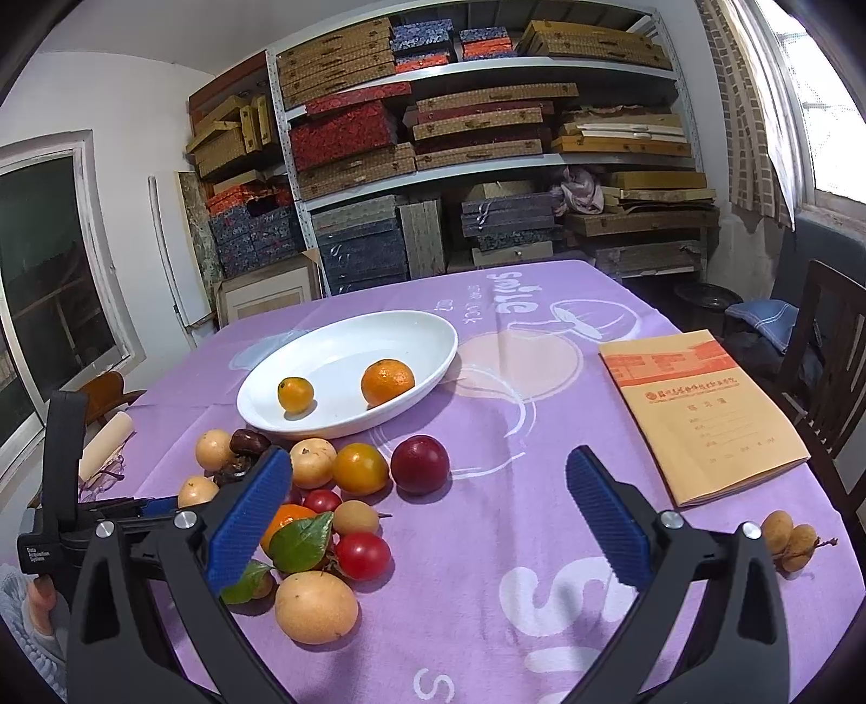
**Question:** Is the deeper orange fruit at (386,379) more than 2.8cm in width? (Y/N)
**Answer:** Y

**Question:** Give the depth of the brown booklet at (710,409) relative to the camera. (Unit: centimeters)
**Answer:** 20.3cm

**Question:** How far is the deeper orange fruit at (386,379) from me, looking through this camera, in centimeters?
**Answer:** 28.4cm

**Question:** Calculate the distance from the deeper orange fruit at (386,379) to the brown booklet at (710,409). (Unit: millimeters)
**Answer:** 288mm

